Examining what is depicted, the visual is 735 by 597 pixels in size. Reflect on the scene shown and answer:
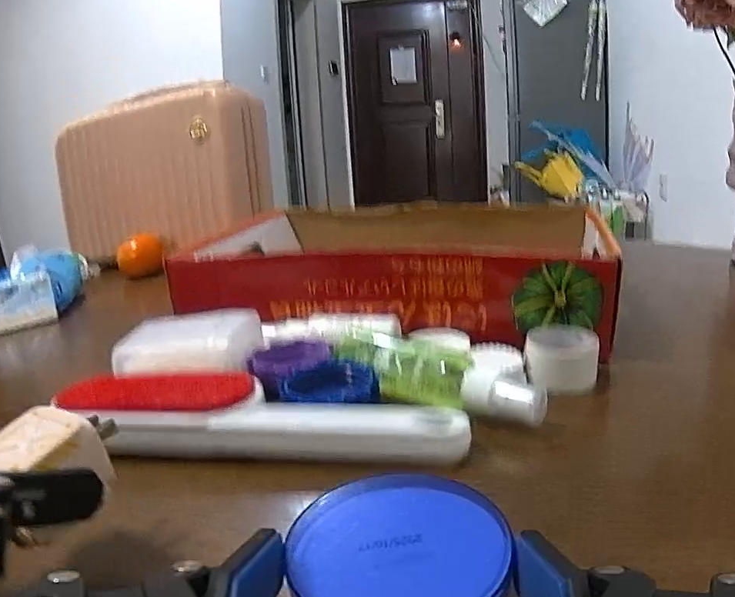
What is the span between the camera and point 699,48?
1.335 m

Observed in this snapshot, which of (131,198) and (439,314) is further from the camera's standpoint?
(131,198)

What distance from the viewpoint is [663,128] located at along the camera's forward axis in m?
1.785

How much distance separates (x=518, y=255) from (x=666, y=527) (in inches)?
7.72

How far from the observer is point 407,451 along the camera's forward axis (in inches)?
9.76

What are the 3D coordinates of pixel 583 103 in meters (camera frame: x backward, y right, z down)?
(-2.868, 1.148, -1.115)

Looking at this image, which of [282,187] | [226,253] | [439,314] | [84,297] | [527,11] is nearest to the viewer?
[439,314]

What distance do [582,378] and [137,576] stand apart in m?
0.253

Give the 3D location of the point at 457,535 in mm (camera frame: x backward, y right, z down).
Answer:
(-129, 22, 57)

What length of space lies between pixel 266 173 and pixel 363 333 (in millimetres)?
537

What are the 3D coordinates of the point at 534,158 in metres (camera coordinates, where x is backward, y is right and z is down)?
(-2.876, 0.858, -0.760)

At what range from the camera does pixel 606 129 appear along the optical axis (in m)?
2.872

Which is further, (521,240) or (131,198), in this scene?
(131,198)

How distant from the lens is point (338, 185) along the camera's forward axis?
15.346 feet

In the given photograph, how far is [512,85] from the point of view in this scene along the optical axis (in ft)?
9.676

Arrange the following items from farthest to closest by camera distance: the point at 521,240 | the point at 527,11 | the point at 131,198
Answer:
the point at 527,11 → the point at 131,198 → the point at 521,240

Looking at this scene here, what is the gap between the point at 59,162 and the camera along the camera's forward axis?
75.2cm

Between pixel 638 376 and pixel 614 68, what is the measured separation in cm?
279.9

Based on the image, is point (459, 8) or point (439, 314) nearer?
point (439, 314)

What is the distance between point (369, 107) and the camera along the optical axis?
4.808 m

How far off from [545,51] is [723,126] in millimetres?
1858

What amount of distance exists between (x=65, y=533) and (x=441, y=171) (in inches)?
190.50

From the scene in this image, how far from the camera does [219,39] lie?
2.738m
